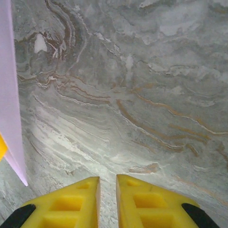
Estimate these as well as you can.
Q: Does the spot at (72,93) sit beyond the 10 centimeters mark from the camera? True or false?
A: True
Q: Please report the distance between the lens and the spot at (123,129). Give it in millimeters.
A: It's about 131 millimeters away.
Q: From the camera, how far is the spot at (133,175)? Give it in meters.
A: 0.131 meters, roughly.
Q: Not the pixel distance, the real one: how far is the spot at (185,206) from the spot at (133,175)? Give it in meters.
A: Roughly 0.071 meters.
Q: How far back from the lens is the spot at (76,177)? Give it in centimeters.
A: Its depth is about 17.0 centimeters.
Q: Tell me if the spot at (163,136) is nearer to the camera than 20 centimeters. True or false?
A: True
